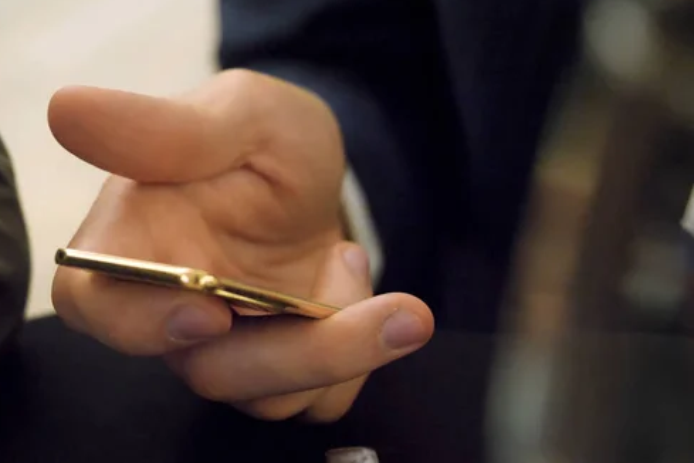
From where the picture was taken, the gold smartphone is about 14 in away.
